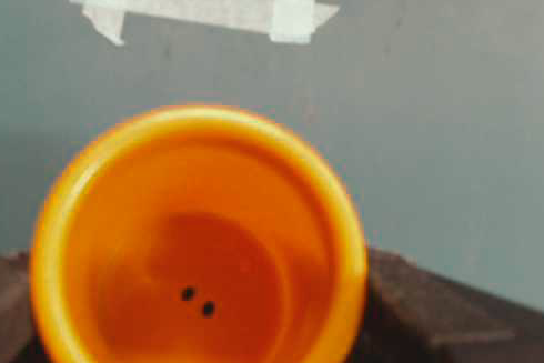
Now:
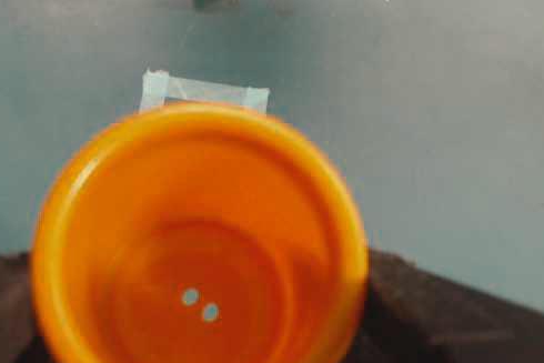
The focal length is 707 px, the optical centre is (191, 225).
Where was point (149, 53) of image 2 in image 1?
out of view
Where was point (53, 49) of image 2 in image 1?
out of view
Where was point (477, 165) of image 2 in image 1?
out of view
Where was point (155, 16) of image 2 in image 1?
out of view
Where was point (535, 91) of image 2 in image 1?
out of view
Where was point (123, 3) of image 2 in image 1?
out of view
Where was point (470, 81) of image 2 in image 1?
out of view
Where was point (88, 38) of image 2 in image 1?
out of view
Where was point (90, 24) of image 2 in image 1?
out of view
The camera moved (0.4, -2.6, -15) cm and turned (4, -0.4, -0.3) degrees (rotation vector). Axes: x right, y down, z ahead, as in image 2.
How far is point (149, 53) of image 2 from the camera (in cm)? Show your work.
Same point in image 1: out of view, so can't triangulate
Estimated depth ≈ 38.3 cm
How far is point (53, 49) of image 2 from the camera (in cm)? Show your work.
Same point in image 1: out of view, so can't triangulate
Estimated depth ≈ 38.1 cm
